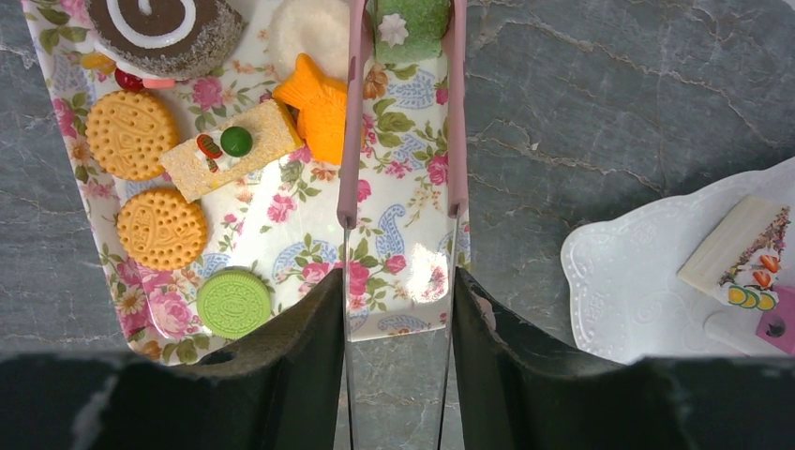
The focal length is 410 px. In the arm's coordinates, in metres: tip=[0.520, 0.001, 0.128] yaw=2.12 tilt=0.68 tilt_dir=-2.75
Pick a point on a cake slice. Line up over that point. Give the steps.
Cake slice: pixel (732, 266)
Spot straight below the gripper: (378, 221)
Gap right in the picture ≈ 0.225 m
Gap up in the picture ≈ -0.032 m
Picture right, in the arm's axes = (cos(yaw), sin(yaw)) = (cos(2.12), sin(2.12)) = (-0.522, 0.853)
Picture up, in the arm's axes = (-sin(yaw), cos(yaw)) = (-0.853, -0.522)
Move = gap right × picture right + gap up × picture up = 0.225 × (-0.522, 0.853) + (-0.032) × (-0.853, -0.522) = (-0.090, 0.209) m
New position = tip + move = (0.520, 0.001) + (-0.090, 0.209) = (0.430, 0.210) m
Length of the move = √((-0.090)² + 0.209²) = 0.228 m
Lined up already (within 0.02 m)? 0.228 ≥ 0.02, so no
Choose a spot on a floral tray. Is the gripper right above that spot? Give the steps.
Floral tray: pixel (272, 211)
Spot straight below the gripper: (378, 221)
Gap right in the picture ≈ -0.064 m
Gap up in the picture ≈ 0.008 m
Picture right, in the arm's axes = (cos(yaw), sin(yaw)) = (cos(2.12), sin(2.12)) = (-0.522, 0.853)
Picture up, in the arm's axes = (-sin(yaw), cos(yaw)) = (-0.853, -0.522)
Move = gap right × picture right + gap up × picture up = -0.064 × (-0.522, 0.853) + 0.008 × (-0.853, -0.522) = (0.027, -0.059) m
New position = tip + move = (0.520, 0.001) + (0.027, -0.059) = (0.547, -0.058) m
Length of the move = √(0.027² + (-0.059)²) = 0.065 m
Lined up (within 0.02 m)? 0.065 ≥ 0.02, so no
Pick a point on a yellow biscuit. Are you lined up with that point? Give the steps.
Yellow biscuit: pixel (130, 124)
Spot straight below the gripper: (378, 221)
Gap right in the picture ≈ -0.129 m
Gap up in the picture ≈ 0.059 m
Picture right, in the arm's axes = (cos(yaw), sin(yaw)) = (cos(2.12), sin(2.12)) = (-0.522, 0.853)
Picture up, in the arm's axes = (-sin(yaw), cos(yaw)) = (-0.853, -0.522)
Move = gap right × picture right + gap up × picture up = -0.129 × (-0.522, 0.853) + 0.059 × (-0.853, -0.522) = (0.017, -0.141) m
New position = tip + move = (0.520, 0.001) + (0.017, -0.141) = (0.537, -0.140) m
Length of the move = √(0.017² + (-0.141)²) = 0.142 m
Lined up (within 0.02 m)? 0.142 ≥ 0.02, so no
